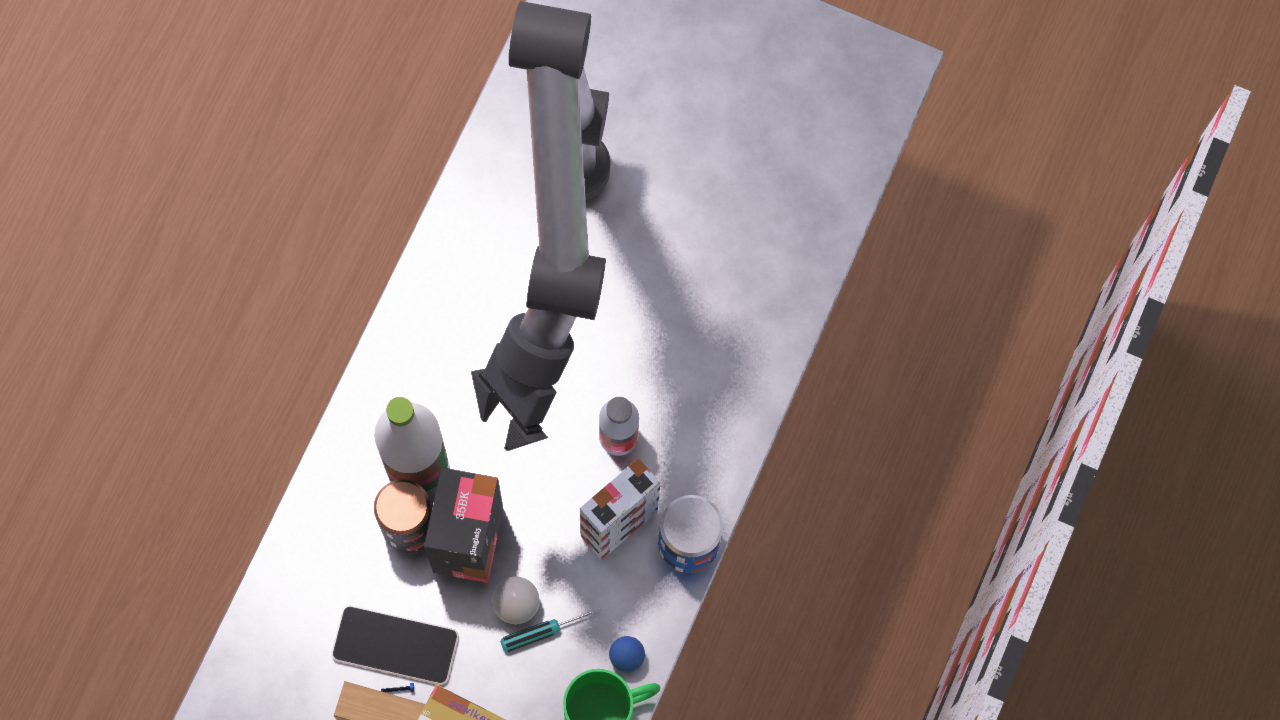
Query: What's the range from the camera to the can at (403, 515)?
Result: 2.95 m
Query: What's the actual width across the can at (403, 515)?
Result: 0.06 m
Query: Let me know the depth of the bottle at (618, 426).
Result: 2.98 m
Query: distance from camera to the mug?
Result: 3.01 m
